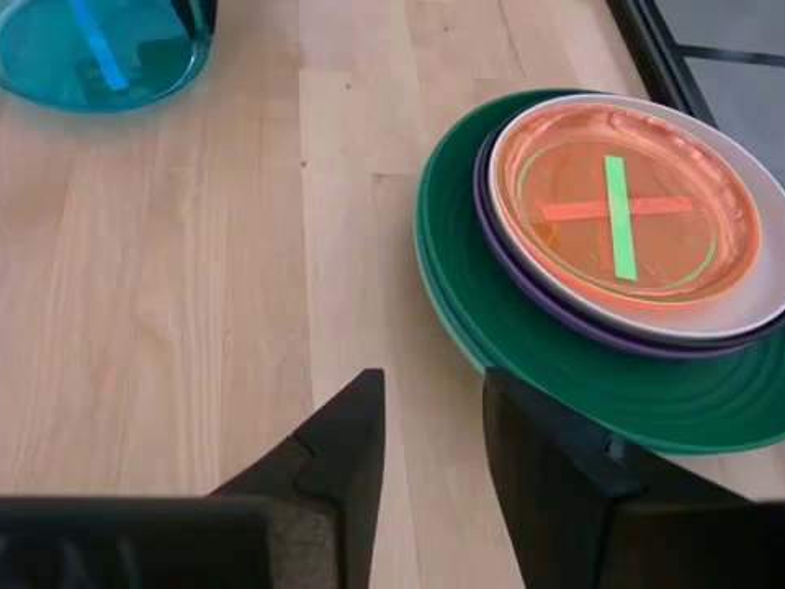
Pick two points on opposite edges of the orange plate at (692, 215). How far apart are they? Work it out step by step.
True span ≈ 15.6 cm
Edge pixels: (495, 183), (758, 225)
Apparent span = sqrt((758 - 495)^2 + (225 - 183)^2) = 266 px
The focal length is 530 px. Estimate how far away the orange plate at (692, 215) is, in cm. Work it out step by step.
Depth = focal length * true span / apparent span = 530 * 15.6 / 266 = 31.1 cm
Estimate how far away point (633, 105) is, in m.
0.354
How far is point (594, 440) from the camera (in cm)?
7.2
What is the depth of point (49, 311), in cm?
28.4
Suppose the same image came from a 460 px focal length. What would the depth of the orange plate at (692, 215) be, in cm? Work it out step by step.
Depth = focal length * true span / apparent span = 460 * 15.6 / 266 = 27.0 cm
